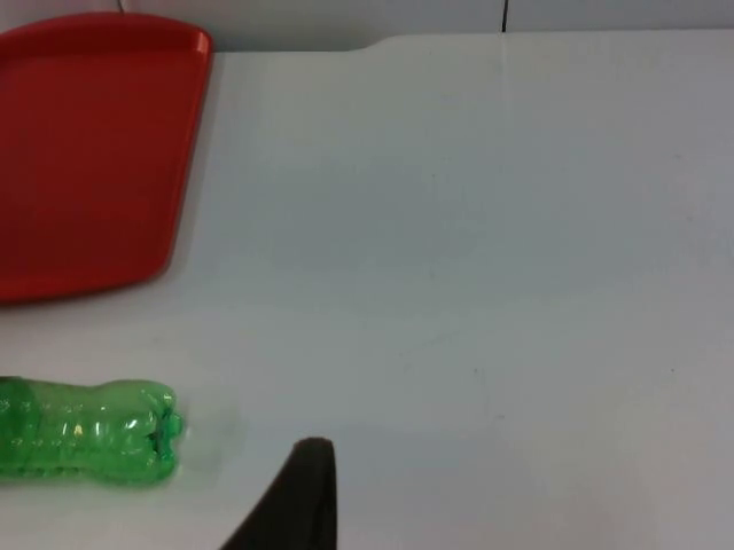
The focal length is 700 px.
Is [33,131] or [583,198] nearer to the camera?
[583,198]

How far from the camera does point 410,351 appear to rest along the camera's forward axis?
0.471 meters

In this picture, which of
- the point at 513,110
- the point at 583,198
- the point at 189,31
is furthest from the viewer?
the point at 189,31

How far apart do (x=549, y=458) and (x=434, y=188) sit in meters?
0.250

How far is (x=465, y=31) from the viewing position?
2.364 feet

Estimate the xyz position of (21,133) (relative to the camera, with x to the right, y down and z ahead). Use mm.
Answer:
(-317, -149, 649)

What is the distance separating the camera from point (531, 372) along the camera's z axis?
1.494 ft

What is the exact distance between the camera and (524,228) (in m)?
0.540

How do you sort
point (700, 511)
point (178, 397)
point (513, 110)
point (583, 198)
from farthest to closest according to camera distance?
point (513, 110) → point (583, 198) → point (178, 397) → point (700, 511)

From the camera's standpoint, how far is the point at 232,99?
2.202 feet

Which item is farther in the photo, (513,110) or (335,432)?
(513,110)

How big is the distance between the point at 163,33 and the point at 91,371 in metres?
0.396

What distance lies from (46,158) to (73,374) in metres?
0.244

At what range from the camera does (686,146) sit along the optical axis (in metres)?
0.592

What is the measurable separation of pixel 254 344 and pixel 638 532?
26.4 centimetres

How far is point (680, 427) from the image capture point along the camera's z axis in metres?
0.425

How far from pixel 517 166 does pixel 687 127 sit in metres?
0.155

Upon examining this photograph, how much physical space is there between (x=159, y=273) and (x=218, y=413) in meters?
0.136

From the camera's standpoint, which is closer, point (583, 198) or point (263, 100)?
point (583, 198)

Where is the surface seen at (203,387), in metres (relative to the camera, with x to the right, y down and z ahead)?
(-0.107, 0.061, 0.461)

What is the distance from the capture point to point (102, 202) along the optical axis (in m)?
0.582

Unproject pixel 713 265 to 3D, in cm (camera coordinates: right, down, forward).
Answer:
(25.0, -2.1, 50.6)

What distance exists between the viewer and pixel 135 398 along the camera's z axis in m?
0.405
